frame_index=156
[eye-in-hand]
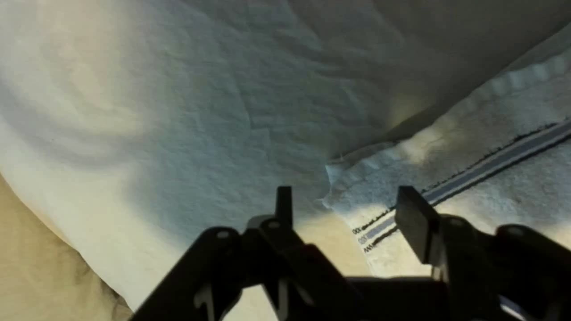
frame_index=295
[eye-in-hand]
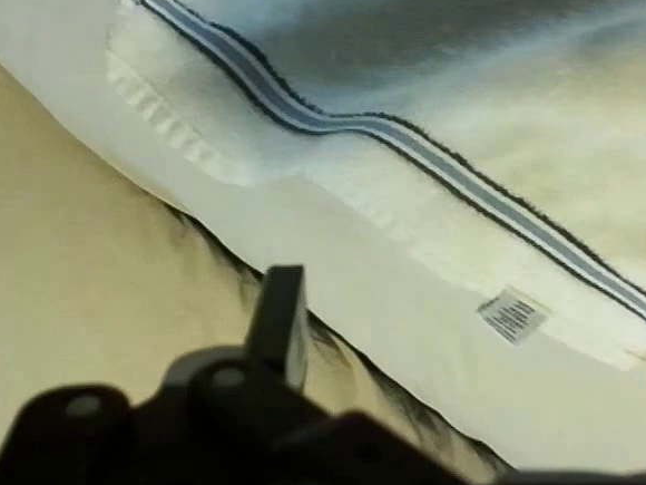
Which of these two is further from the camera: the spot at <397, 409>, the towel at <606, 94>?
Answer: spot at <397, 409>
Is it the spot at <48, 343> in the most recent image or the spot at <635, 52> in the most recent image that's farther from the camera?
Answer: spot at <48, 343> in the most recent image
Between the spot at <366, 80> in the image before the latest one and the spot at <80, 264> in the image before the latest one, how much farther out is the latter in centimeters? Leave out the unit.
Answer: 12.2
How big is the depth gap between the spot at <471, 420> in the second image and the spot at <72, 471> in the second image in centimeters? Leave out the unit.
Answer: 39.1
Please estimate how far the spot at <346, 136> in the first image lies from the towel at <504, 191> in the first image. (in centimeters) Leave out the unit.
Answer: 9.5
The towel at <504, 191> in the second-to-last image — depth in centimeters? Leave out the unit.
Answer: 18.2
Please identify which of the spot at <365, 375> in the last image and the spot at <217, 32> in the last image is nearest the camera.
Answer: spot at <217, 32> in the last image
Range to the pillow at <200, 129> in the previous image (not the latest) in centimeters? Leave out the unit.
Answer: 17.1
